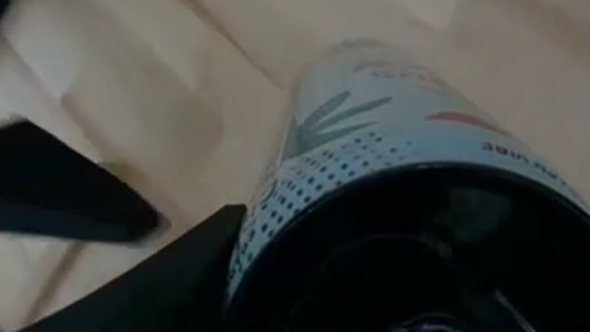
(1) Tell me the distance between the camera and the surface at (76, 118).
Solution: 50.5 cm
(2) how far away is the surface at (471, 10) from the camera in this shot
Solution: 33.2 cm
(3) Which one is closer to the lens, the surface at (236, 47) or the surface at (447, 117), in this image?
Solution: The surface at (447, 117)
